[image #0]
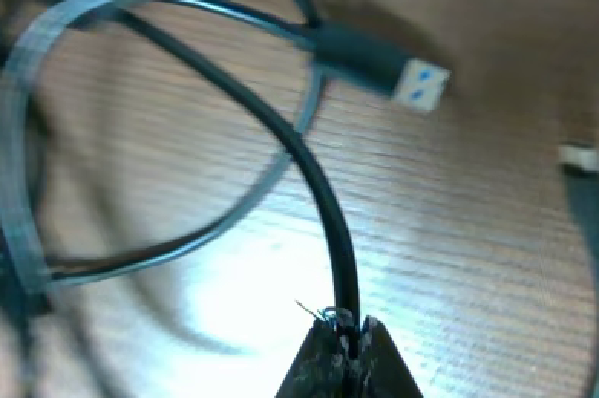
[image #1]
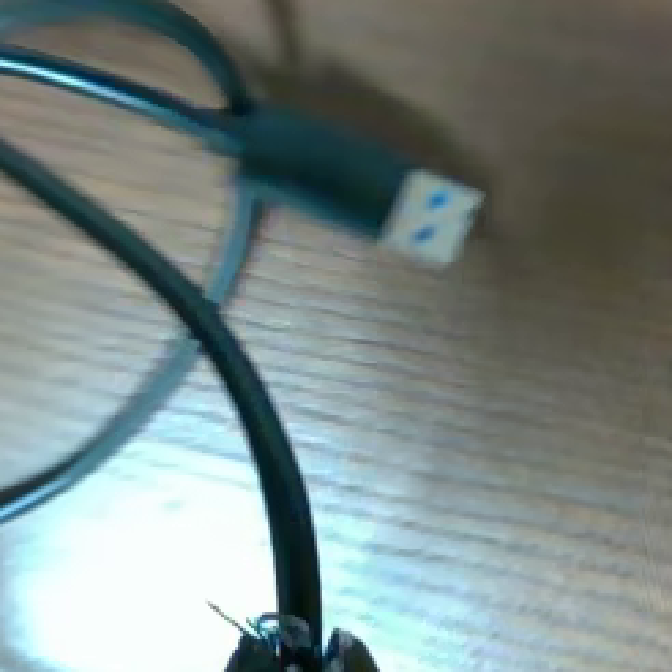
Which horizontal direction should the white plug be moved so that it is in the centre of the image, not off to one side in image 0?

Left.

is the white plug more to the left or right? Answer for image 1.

Right.

